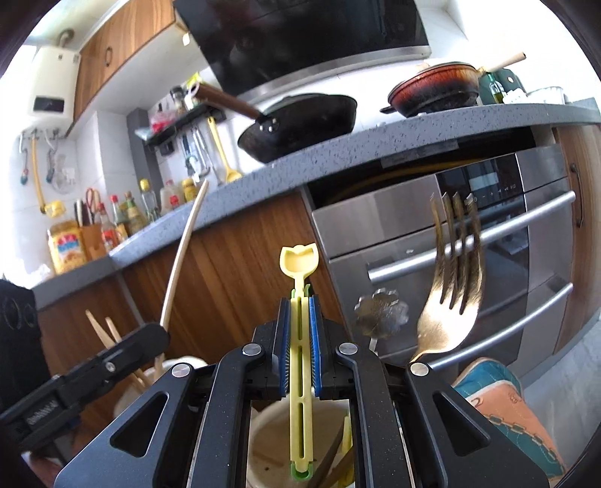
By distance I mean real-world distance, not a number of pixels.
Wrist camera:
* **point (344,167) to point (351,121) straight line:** 36.3 cm
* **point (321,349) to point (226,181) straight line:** 93.5 cm
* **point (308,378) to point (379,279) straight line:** 22.7 cm
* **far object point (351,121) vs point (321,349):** Point (351,121)
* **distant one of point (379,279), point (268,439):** Point (379,279)
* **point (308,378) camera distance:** 9.5 cm
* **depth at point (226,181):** 90.1 cm
